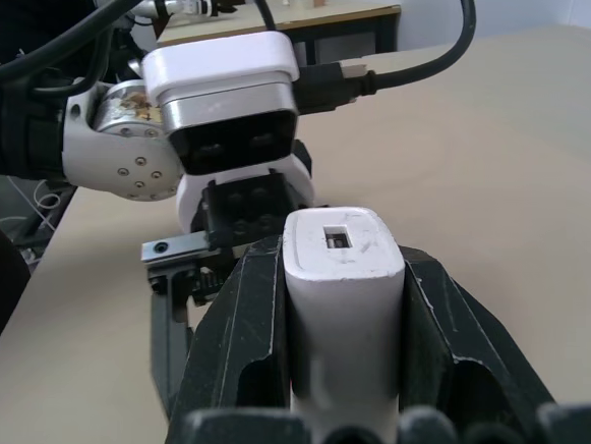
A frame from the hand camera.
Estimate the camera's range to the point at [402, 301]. roughly 7.4cm
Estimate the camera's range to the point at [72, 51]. roughly 13.6cm
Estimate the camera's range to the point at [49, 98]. roughly 20.4cm
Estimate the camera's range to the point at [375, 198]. roughly 28.3cm
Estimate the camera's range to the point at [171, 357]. roughly 12.5cm
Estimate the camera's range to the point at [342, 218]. roughly 8.9cm
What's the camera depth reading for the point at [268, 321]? roughly 6.2cm
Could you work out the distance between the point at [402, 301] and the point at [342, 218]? roughly 2.4cm
